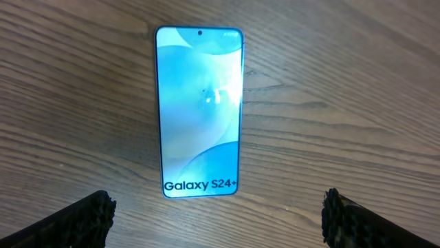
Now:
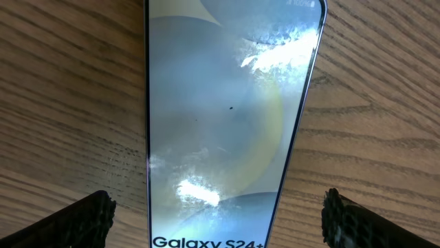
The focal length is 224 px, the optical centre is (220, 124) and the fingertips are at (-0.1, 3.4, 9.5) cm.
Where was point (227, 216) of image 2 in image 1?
[210, 162]
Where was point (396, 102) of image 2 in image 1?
[295, 81]
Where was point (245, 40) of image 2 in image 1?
[206, 54]
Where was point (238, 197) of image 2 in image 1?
[215, 147]
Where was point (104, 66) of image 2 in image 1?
[131, 74]
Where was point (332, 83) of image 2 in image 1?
[257, 73]
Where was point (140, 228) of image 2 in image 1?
[155, 180]
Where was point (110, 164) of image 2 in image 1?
[134, 135]
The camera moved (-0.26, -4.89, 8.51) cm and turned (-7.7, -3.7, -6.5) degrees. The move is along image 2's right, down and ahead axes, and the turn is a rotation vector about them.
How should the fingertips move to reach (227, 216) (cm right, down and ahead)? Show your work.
Match in image 1: (210, 162)
Lens distortion: small
Without the rotation = (210, 162) rotated by (7.7, 3.7, 6.5) degrees = (222, 131)
Disparity in y = 131 - 216 = -85 px
Pixels from centre = 131 - 124 = 7 px
Depth = (focal length · move down - pixels from centre · move ahead) / disparity = (224 · (-4.89) - 7 · 8.51) / (-85) = (-1095.36 - 59.57) / (-85) = -1154.93 / (-85) = 13.6 cm
Right of the camera = (x - centre x) · depth / focal length = (227 - 220) · 13.6 / 224 = 0.4 cm
Down from the camera = (y - centre y) · depth / focal length = (216 - 124) · 13.6 / 224 = 5.6 cm
Offset = (right, down, depth) - fingertips = (0.4, 5.6, 13.6) - (-0.1, 3.4, 9.5) = (0.5, 2.2, 4.1) cm
Would closing now pinch that exact spot? no
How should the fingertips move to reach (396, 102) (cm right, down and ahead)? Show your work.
Match in image 1: (295, 81)
Lens distortion: small
Without the rotation = (295, 81) rotated by (7.7, 3.7, 6.5) degrees = (321, 58)
Disparity in x = 321 - 396 = -75 px
Pixels from centre = 321 - 220 = 101 px
Depth = (focal length · move right - pixels from centre · move ahead) / disparity = (224 · (-0.26) - 101 · 8.51) / (-75) = (-58.24 - 859.51) / (-75) = -917.75 / (-75) = 12.2 cm
Right of the camera = (x - centre x) · depth / focal length = (396 - 220) · 12.2 / 224 = 9.6 cm
Down from the camera = (y - centre y) · depth / focal length = (102 - 124) · 12.2 / 224 = -1.2 cm
Offset = (right, down, depth) - fingertips = (9.6, -1.2, 12.2) - (-0.1, 3.4, 9.5) = (9.7, -4.6, 2.7) cm
Would closing now pinch that exact spot? no
